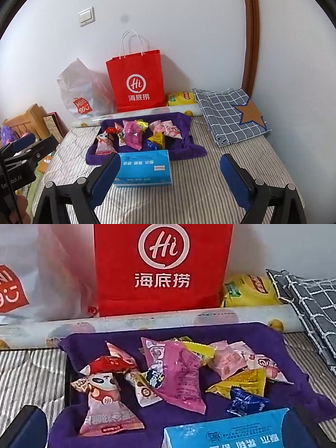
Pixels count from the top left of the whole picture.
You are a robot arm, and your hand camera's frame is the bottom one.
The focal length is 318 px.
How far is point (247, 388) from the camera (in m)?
0.399
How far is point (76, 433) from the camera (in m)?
0.344
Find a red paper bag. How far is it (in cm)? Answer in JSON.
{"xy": [165, 243], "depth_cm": 50.9}
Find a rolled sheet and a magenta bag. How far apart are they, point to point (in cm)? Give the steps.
Rolled sheet: pixel (119, 325), depth ≈ 51.0 cm
Magenta bag: pixel (181, 377), depth ≈ 41.0 cm
Gap in the image plane ≈ 11.6 cm
Depth gap = 51.0 - 41.0 = 10.0 cm
Straight-line distance = √(gap in the image plane² + depth gap²) = √(11.6² + 10.0²) = 15.3 cm
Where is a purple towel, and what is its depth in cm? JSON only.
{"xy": [305, 392], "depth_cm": 40.7}
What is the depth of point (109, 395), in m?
0.363
